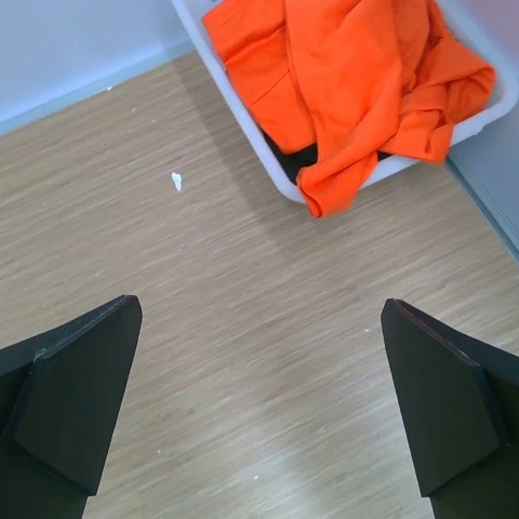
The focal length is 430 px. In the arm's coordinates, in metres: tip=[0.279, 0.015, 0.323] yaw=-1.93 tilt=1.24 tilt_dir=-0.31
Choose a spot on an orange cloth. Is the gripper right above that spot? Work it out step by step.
Orange cloth: at (358, 78)
Going straight down, the gripper lands at: (301, 383)
Error right in the picture ~ 0.067 m
Error up in the picture ~ 0.273 m
Picture right, in the arm's axes = (cos(yaw), sin(yaw)) = (cos(-1.93), sin(-1.93)) = (-0.352, -0.936)
Picture up, in the arm's axes = (-sin(yaw), cos(yaw)) = (0.936, -0.352)
Move = error right * picture right + error up * picture up = 0.067 * (-0.352, -0.936) + 0.273 * (0.936, -0.352) = (0.232, -0.159) m
New position = tip + move = (0.279, 0.015) + (0.232, -0.159) = (0.511, -0.144) m
Distance to move = sqrt(0.232**2 + (-0.159)**2) = 0.281 m
Lined up (within 0.02 m)? 0.281 >= 0.02, so no
